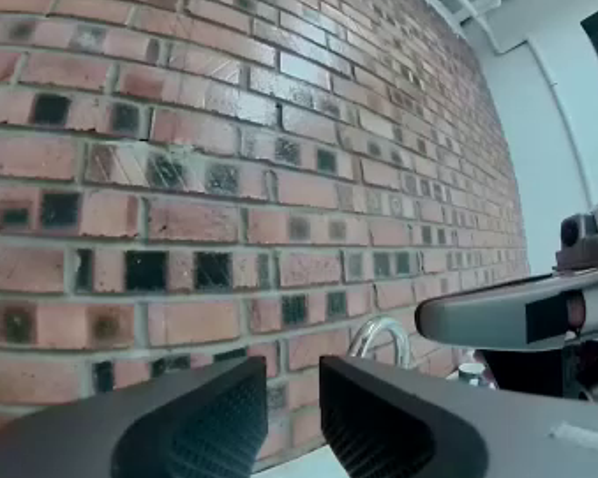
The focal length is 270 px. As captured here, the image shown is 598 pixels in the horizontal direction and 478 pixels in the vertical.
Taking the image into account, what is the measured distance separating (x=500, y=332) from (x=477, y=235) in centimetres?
83.0

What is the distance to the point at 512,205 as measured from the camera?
111.3 centimetres

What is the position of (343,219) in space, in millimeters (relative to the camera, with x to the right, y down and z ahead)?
(75, -33, 447)

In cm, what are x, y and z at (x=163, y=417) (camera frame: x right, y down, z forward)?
(-3.9, 5.2, 6.4)

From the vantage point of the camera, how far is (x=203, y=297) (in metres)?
0.305

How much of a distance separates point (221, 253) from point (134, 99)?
0.226 m

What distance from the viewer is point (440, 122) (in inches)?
29.34

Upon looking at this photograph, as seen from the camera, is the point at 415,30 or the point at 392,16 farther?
the point at 415,30

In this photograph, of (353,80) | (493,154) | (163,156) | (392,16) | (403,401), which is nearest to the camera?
(403,401)

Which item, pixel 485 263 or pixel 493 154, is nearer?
pixel 485 263

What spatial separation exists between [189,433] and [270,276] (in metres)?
0.294

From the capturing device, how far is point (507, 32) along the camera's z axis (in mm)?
1158

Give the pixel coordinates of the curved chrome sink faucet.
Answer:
[378,339]

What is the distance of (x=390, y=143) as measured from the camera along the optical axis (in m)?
0.562

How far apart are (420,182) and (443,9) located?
150.2cm

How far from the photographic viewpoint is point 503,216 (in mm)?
988

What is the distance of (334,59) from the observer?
0.502m

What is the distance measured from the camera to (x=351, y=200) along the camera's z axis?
0.466m
